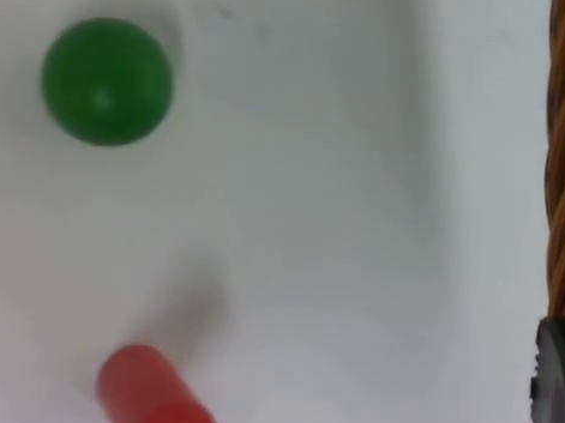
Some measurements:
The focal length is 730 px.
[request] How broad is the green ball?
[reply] approx. 4.4 centimeters
